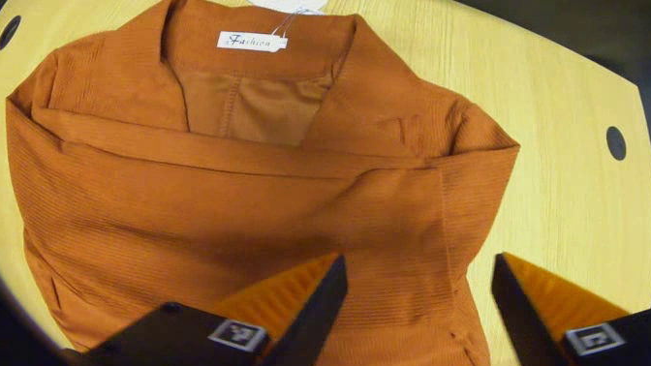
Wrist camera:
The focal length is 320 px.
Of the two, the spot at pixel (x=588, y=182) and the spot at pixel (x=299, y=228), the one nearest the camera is the spot at pixel (x=299, y=228).
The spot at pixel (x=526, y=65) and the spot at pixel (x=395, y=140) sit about 18.2 cm from each other.
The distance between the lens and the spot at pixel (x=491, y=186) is 22.0 cm.
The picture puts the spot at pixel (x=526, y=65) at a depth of 24.8 cm.
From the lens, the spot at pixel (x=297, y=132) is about 23.1 cm away.
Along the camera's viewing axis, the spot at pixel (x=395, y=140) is 22.8 cm out.
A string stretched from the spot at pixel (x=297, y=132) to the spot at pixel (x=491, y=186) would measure 16.0 cm.
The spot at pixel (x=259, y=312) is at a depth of 10.0 cm.
